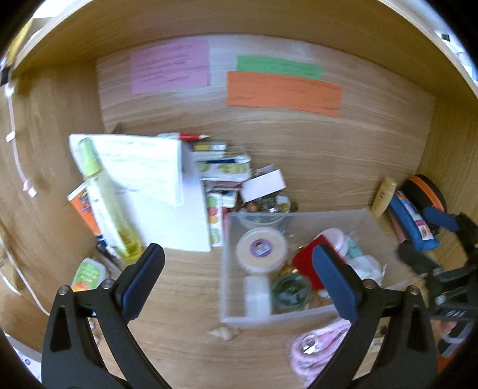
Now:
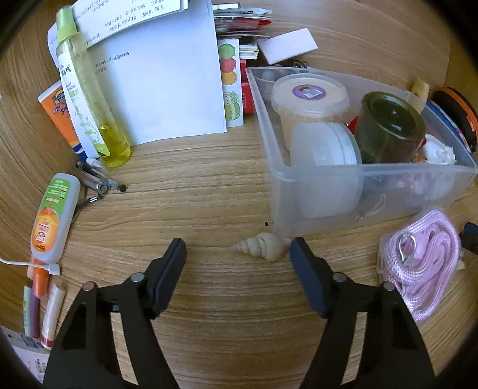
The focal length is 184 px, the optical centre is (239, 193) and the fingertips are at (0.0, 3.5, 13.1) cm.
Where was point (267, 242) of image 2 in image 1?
[224, 332]
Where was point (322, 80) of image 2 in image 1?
[274, 233]
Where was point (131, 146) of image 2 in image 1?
[142, 246]
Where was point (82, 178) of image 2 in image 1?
[107, 266]
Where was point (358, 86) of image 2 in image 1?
[309, 224]
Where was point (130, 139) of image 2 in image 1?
[141, 241]
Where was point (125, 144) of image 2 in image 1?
[137, 244]
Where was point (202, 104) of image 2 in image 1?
[193, 235]
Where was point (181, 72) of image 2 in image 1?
[179, 215]
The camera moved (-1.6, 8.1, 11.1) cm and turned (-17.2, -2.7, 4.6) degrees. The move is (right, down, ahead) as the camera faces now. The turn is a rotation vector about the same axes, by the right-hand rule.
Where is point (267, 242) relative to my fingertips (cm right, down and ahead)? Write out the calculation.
Same point in image 1: (224, 332)
Lens distortion: too large to triangulate
Depth ~ 12.5 cm
Right of the camera = (x - centre x) * depth / focal length = (267 - 239) * 12.5 / 184 = 1.9 cm
Down from the camera = (y - centre y) * depth / focal length = (242 - 193) * 12.5 / 184 = 3.3 cm
From the fingertips = (right, down, depth) - fingertips = (1.9, 3.3, 12.5) - (0.0, 3.5, 13.1) = (1.9, -0.2, -0.6) cm
Is that point where the fingertips would close? maybe
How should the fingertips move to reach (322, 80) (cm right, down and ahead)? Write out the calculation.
Same point in image 1: (274, 233)
Lens distortion: too large to triangulate
Depth ~ 13.6 cm
Right of the camera ~ 7.9 cm
Down from the camera ~ -10.7 cm
From the fingertips = (right, down, depth) - fingertips = (7.9, -10.7, 13.6) - (0.0, 3.5, 13.1) = (7.9, -14.2, 0.5) cm
Is that point where the fingertips would close? no
